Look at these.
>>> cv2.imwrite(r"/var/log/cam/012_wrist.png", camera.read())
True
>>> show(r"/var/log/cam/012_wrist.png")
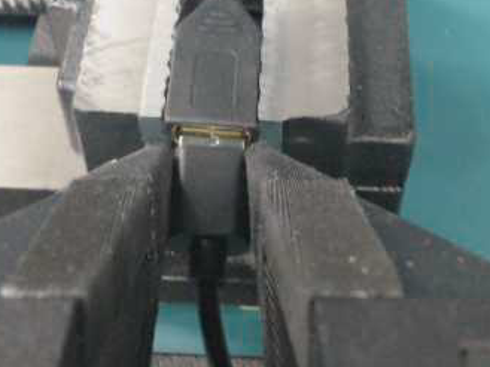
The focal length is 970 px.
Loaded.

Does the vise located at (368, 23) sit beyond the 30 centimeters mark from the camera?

No

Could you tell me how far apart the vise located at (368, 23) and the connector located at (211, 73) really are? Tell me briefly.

Around 4.0 centimeters, point to point.

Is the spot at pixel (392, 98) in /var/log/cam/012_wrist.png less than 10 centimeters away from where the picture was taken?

No

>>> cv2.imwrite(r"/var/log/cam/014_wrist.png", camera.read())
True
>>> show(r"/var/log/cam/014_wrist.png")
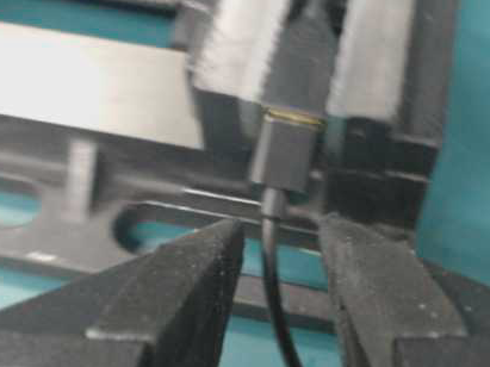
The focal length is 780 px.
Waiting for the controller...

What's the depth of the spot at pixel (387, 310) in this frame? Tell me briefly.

Roughly 9.5 centimeters from the viewpoint.

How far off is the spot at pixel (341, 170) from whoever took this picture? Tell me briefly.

The depth is 20.7 centimeters.

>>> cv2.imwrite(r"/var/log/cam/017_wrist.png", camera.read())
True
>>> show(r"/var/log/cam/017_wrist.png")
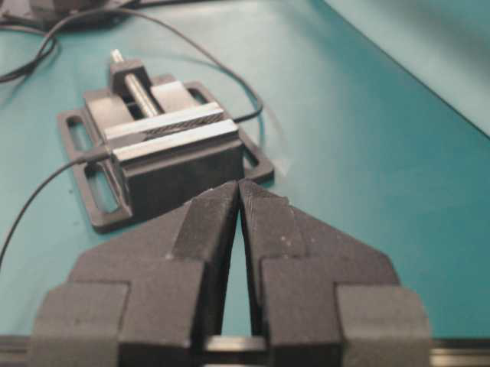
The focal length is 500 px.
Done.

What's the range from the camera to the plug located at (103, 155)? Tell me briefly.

It's roughly 37.8 centimeters from the lens.

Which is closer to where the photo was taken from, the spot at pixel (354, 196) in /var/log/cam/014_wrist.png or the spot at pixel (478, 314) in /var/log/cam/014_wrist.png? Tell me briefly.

The spot at pixel (478, 314) in /var/log/cam/014_wrist.png is in front.

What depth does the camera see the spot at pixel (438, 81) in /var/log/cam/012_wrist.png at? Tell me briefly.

Approximately 25.5 centimeters.

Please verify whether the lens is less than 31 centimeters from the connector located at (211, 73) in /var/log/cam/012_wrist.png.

Yes

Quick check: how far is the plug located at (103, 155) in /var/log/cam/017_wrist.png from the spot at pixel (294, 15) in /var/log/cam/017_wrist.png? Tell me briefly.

Approximately 50.6 centimeters.

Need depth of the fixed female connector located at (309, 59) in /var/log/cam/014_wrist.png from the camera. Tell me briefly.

19.8 centimeters, roughly.

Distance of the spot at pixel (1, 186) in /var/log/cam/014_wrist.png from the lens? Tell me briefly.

Somewhere near 23.7 centimeters.

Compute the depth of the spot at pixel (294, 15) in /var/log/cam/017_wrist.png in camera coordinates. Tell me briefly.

Close to 77.8 centimeters.

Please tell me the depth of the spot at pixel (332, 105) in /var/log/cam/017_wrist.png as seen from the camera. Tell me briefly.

Estimated at 53.7 centimeters.

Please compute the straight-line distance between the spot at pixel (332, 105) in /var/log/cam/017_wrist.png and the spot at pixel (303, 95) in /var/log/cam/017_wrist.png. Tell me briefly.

Estimated: 3.7 centimeters.

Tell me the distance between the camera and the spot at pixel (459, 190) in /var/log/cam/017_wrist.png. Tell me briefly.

About 41.7 centimeters from the camera.

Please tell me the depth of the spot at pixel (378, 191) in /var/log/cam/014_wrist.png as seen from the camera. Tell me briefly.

Maybe 21.1 centimeters.

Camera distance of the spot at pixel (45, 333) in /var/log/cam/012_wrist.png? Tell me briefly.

Depth: 8.3 centimeters.

